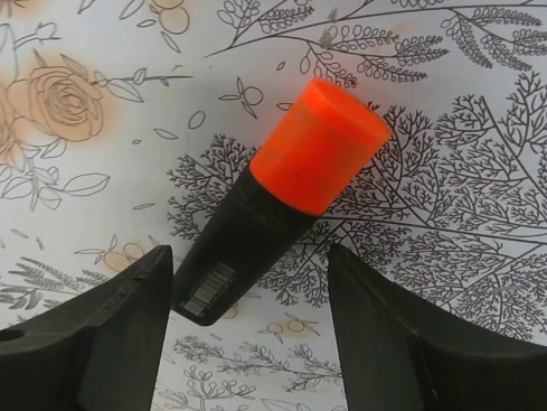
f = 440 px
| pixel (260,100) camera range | 130mm |
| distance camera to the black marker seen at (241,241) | 135mm |
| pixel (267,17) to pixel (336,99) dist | 29mm |
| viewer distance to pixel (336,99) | 112mm |
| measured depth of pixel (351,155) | 115mm |
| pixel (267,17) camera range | 116mm |
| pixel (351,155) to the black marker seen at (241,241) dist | 43mm |
